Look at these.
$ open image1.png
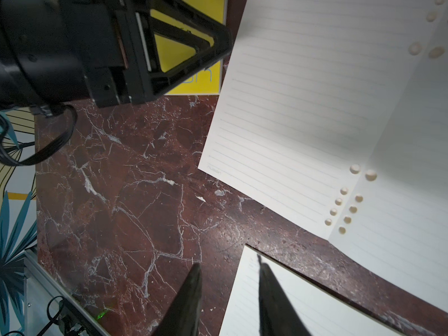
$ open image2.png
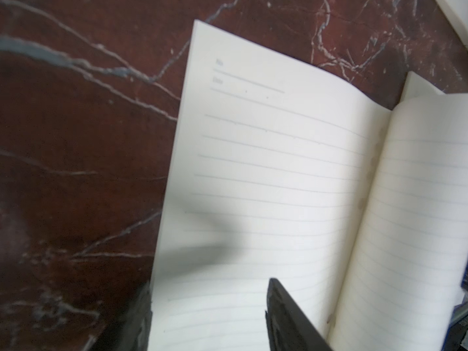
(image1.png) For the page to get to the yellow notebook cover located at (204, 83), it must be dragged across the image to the left.
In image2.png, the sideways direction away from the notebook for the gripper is left.
